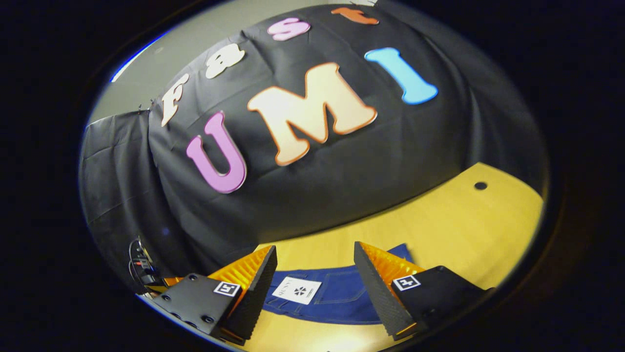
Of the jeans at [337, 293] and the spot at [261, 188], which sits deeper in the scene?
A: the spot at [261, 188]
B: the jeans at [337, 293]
A

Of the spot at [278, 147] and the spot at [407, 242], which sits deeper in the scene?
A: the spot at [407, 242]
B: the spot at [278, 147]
B

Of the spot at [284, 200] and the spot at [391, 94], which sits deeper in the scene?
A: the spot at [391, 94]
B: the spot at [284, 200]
B

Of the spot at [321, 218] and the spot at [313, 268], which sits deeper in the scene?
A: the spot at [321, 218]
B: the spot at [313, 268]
A

